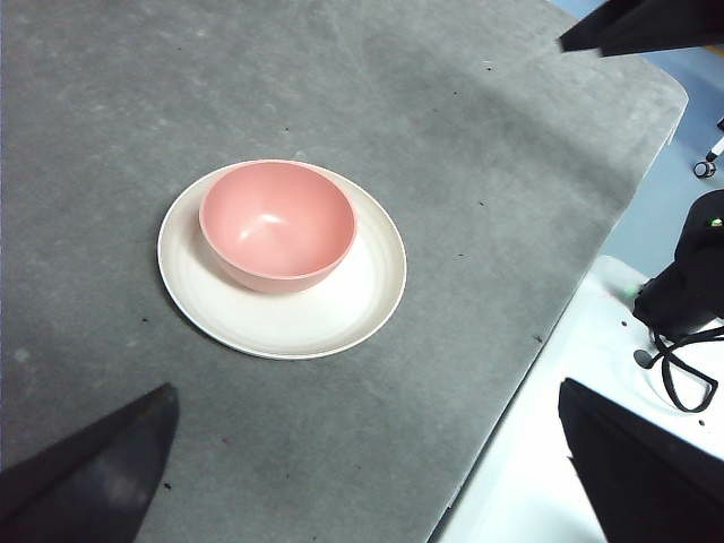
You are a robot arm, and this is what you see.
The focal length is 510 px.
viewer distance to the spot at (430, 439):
15.3 inches
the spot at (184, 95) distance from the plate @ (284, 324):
11.2 inches
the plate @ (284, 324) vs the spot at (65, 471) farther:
the plate @ (284, 324)
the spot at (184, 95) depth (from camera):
21.0 inches
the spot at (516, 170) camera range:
23.6 inches
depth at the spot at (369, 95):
24.1 inches
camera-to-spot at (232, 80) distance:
22.2 inches
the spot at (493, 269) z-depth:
19.8 inches
